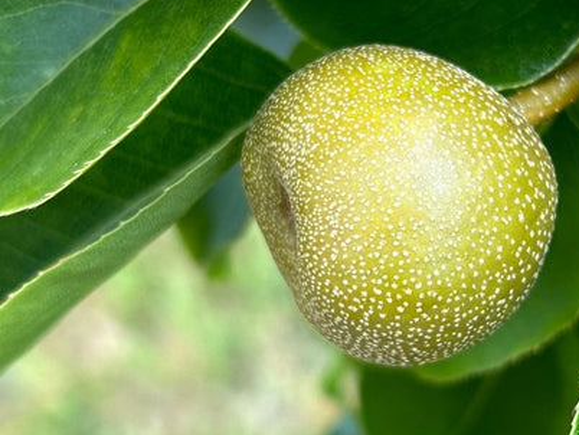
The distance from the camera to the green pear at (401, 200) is 28.7 centimetres.
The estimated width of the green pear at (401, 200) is 5.1 centimetres.
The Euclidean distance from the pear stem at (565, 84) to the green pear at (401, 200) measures 4.6 centimetres.
